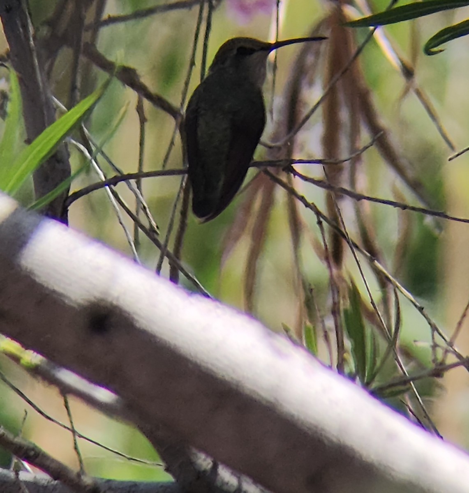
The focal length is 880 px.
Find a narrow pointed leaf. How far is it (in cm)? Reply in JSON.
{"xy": [48, 142], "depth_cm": 27.8}
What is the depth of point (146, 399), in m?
0.224
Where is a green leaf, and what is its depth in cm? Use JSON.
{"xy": [82, 168], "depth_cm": 27.7}
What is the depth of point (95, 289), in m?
0.222
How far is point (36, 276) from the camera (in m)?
0.220
